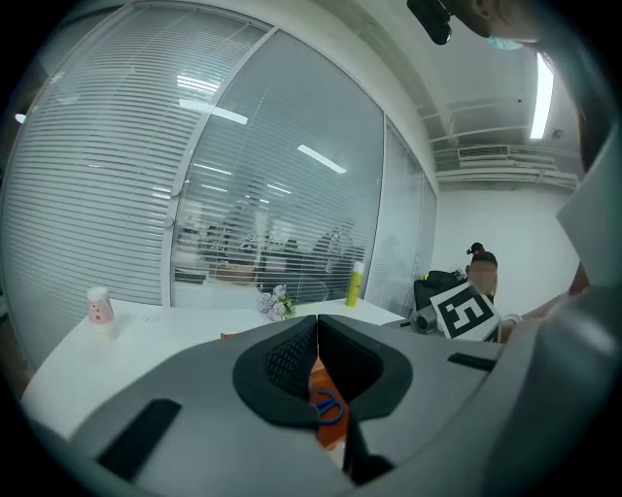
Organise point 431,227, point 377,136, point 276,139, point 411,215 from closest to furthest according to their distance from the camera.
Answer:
point 276,139
point 377,136
point 411,215
point 431,227

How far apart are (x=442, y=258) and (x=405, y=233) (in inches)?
65.75

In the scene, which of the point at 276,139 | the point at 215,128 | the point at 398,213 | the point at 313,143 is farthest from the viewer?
the point at 398,213

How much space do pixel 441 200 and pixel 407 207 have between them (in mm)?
1880

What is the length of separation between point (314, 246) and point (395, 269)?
3.164 feet

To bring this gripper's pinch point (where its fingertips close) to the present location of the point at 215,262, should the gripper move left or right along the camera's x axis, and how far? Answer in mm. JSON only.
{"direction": "left", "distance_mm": 341}

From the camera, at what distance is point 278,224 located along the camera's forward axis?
1.884ft

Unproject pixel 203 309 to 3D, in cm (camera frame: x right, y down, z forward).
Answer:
(-37.9, 21.8, 42.1)

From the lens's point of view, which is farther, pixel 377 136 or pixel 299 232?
pixel 377 136

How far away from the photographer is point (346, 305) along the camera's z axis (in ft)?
2.429

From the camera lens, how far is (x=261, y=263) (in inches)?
21.72

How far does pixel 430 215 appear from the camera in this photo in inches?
75.38

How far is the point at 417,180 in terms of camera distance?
58.02 inches

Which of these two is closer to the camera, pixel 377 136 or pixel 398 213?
pixel 377 136

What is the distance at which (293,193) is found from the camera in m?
0.596

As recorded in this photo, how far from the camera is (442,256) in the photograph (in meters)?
2.139

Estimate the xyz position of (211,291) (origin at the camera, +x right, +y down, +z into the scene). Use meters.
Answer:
(-0.354, 0.158, 0.445)

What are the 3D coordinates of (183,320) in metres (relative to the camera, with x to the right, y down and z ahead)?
(-0.378, 0.218, 0.320)

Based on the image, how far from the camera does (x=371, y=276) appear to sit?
39.43 inches

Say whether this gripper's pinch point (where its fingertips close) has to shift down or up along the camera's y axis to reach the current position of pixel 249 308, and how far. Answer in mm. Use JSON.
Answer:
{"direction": "down", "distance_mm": 185}

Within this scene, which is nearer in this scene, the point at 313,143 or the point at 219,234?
the point at 219,234

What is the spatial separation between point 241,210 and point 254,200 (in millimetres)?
59

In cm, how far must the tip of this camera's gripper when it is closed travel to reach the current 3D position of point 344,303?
72.7

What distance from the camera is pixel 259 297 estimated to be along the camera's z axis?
0.554 metres

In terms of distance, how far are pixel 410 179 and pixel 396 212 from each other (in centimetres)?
58.5

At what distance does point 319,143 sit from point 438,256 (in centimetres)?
282.9

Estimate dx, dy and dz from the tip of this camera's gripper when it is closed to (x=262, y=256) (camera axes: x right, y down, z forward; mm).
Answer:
(-199, -15, 442)
